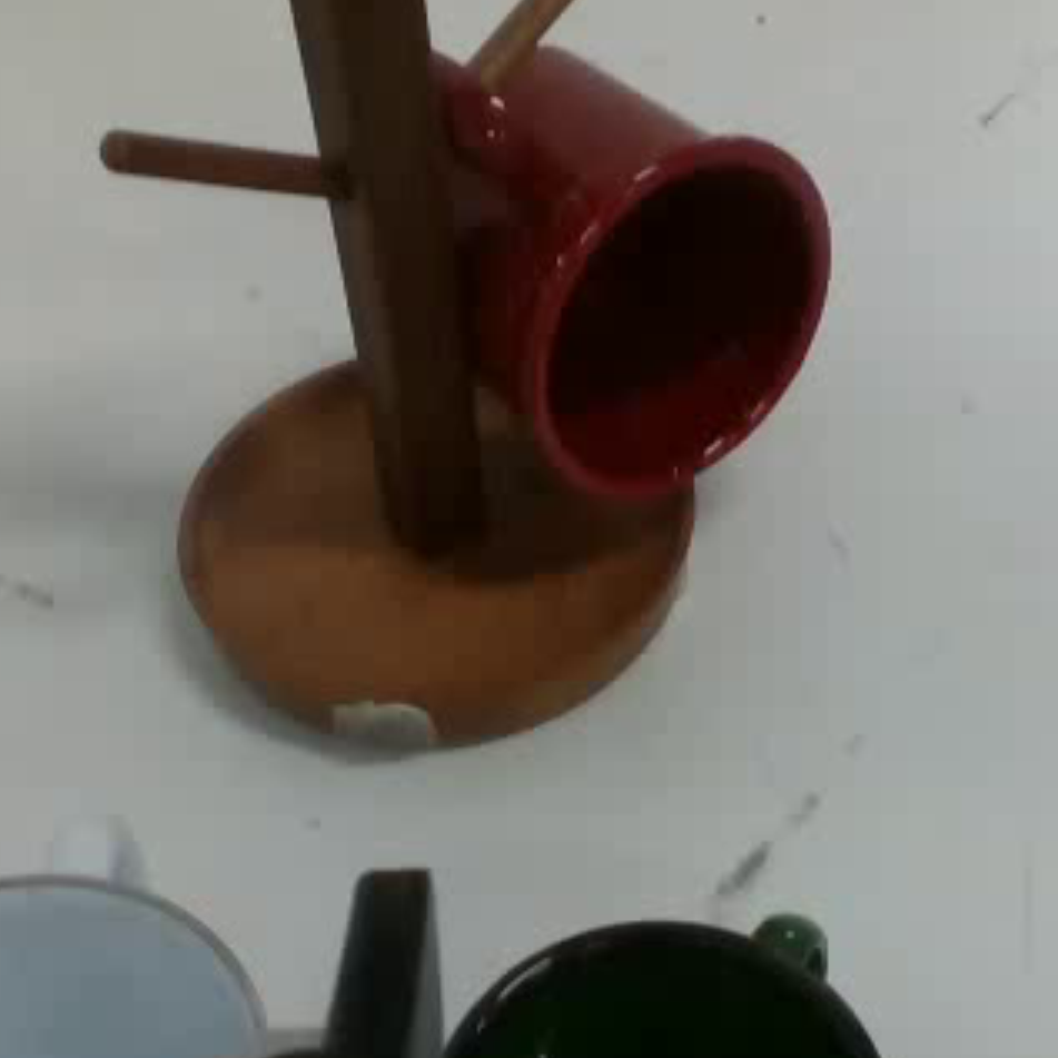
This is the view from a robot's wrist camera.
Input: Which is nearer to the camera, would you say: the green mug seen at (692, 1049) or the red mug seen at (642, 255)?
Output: green mug
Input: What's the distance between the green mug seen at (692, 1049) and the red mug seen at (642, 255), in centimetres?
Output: 23.6
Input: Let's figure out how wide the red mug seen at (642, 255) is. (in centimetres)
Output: 9.2
